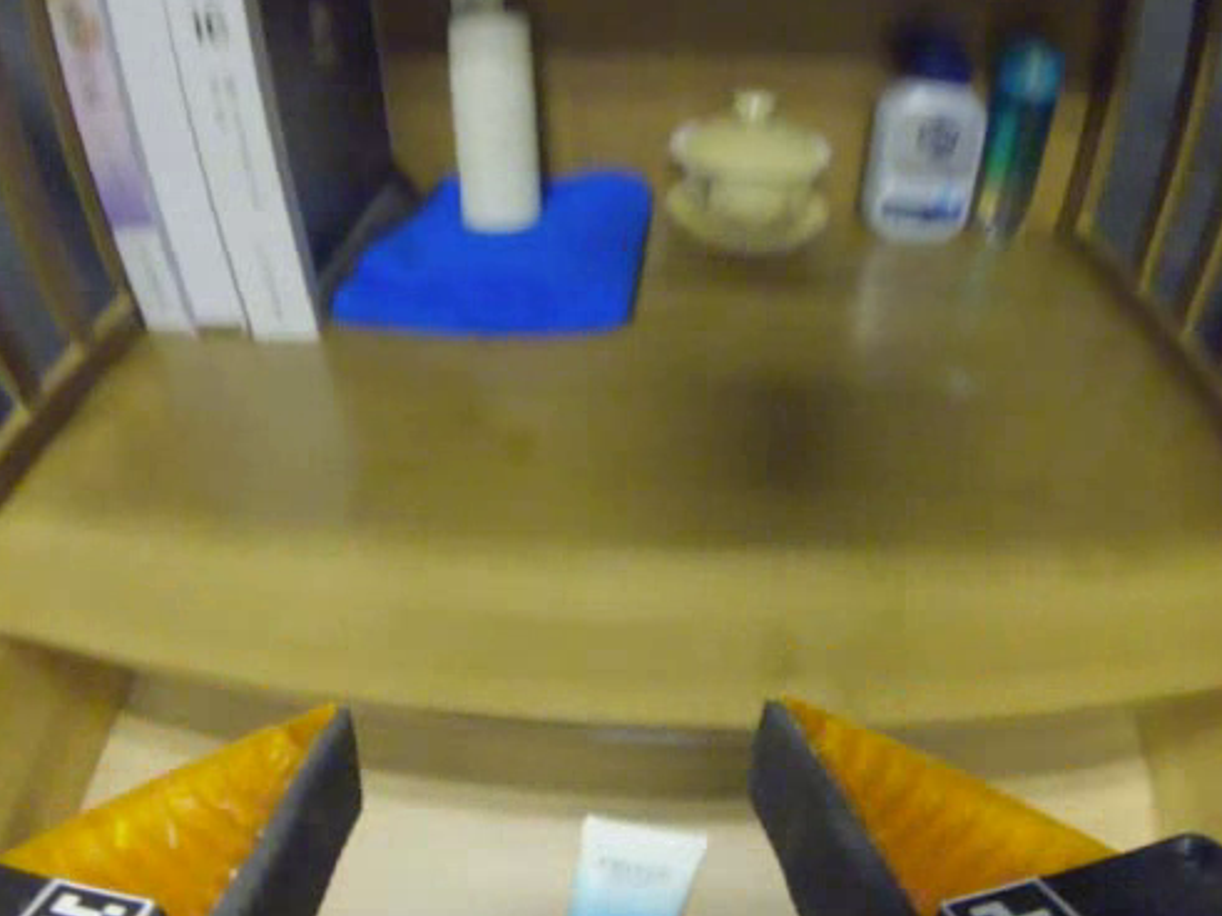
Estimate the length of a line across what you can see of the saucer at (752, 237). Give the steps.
Actual span: about 7.9 cm
Edge pixels: (669, 212), (820, 228)
Apparent span = sqrt((820 - 669)^2 + (228 - 212)^2) = 152 px
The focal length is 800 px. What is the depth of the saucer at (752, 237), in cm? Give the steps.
Distance = focal length * actual span / apparent span = 800 * 7.9 / 152 = 41.6 cm
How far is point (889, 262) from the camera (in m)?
0.395
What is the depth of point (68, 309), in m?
0.311
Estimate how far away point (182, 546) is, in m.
0.249
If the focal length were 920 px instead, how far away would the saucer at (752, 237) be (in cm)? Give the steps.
Distance = focal length * actual span / apparent span = 920 * 7.9 / 152 = 47.8 cm
